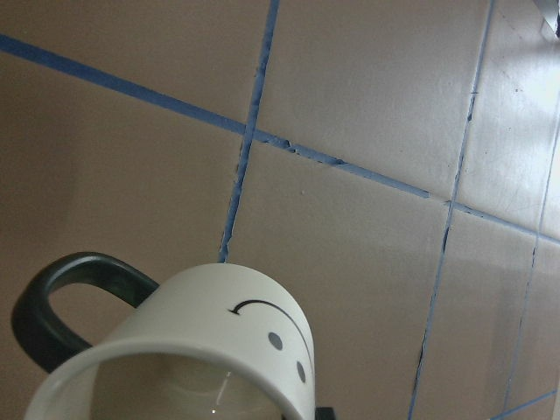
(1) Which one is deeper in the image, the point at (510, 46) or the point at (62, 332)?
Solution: the point at (510, 46)
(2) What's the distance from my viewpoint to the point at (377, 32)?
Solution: 18.2 inches
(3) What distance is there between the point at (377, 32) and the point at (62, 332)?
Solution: 17.9 inches
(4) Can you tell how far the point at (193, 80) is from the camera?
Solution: 13.0 inches
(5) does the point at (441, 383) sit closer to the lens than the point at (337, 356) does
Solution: no
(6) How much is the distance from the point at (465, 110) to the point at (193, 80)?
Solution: 17.7 inches
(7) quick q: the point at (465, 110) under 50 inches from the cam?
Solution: yes
